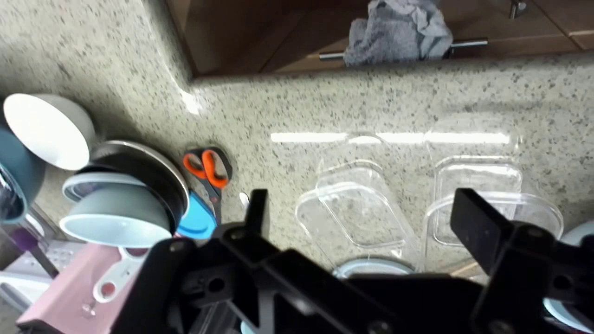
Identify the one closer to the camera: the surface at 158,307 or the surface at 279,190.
surface at 158,307
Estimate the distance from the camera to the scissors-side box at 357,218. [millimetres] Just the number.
512
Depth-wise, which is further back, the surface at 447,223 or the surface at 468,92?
surface at 447,223
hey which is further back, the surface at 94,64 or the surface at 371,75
surface at 94,64
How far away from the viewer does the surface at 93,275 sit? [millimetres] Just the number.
573
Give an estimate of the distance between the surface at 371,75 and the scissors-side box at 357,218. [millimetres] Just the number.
225
